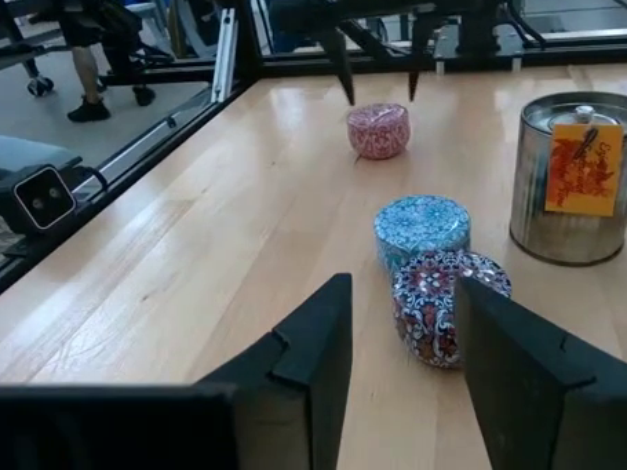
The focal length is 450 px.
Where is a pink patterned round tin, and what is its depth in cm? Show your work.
Pixel: (378, 124)
Opposite edges: (349, 131), (409, 131)
Size in pixels = 409 - 349 = 60 px
Physical size ≈ 5.9 cm
Depth = focal length · physical size / size in pixels = 450 · 5.9 / 60 = 44.2 cm
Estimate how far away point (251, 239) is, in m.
0.36
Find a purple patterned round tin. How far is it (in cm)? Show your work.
Pixel: (425, 279)
Opposite edges: (406, 347), (475, 252)
Size in pixels = √((475 - 406)² + (347 - 252)²) = 117 px
Physical size ≈ 6.4 cm
Depth = focal length · physical size / size in pixels = 450 · 6.4 / 117 = 24.6 cm
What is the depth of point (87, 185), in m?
0.45
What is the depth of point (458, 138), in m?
0.47
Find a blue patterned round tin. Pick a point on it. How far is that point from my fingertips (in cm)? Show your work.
Where the fingertips would meet: at (412, 298), depth ≈ 10.9 cm
Blue patterned round tin: at (420, 223), depth ≈ 28.4 cm
Forward = object depth - fingertip depth = 28.4 - 10.9 = 17.5 cm
Right of the fingertips ≈ 2.2 cm
Down from the fingertips ≈ -1.7 cm
Total distance = √(forward² + right² + down²) = √(17.5² + 2.2² + (-1.7)²) = 17.7 cm
